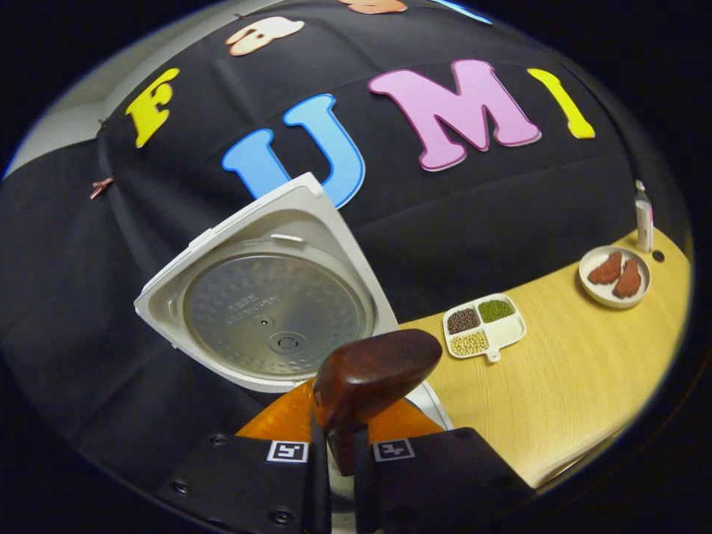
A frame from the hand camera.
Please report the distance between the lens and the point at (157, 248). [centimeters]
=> 61.1
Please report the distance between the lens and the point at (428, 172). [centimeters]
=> 46.7
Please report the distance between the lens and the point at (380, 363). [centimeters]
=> 6.4
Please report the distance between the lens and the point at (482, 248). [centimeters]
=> 53.0
